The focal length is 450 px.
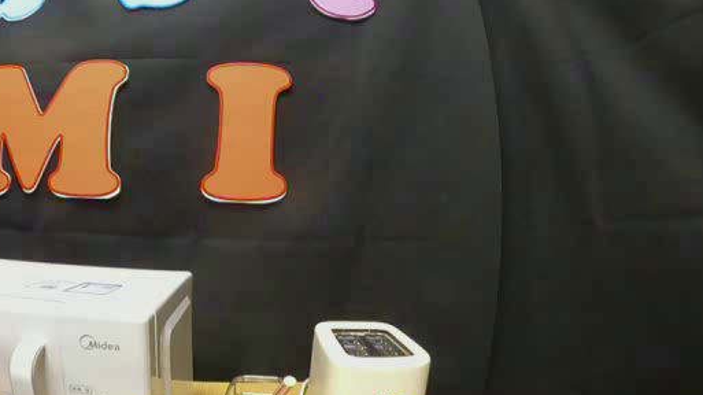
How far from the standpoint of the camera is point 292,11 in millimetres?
819

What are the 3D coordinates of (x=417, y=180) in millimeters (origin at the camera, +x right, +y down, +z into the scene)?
(130, -38, 848)

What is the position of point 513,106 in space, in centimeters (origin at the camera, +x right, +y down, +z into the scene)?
(35.8, -22.2, 89.1)

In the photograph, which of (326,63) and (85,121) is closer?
(85,121)

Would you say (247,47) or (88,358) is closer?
(88,358)

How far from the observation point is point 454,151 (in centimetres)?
87.5

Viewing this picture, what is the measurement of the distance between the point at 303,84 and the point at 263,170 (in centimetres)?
20.7

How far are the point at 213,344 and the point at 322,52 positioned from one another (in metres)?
0.67

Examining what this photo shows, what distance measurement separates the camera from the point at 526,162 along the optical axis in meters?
0.84

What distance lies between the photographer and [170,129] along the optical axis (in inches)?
29.12

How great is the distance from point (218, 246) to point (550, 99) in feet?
2.38

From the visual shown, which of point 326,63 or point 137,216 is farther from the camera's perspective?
point 326,63

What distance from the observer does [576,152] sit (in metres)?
0.74

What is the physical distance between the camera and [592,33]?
0.72 metres

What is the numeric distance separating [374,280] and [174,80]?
571 mm

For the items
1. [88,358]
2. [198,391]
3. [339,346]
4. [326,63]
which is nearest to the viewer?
[88,358]

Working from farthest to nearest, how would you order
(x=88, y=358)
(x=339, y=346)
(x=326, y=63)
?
(x=326, y=63) > (x=339, y=346) > (x=88, y=358)

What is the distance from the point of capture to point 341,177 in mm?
816

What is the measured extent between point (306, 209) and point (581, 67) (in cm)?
62.8

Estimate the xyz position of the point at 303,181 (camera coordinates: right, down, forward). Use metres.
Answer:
(-0.087, -0.033, 0.797)

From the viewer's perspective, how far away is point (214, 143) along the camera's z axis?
75.9 centimetres

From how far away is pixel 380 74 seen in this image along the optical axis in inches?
33.77

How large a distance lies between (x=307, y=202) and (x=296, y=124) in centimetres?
16.7
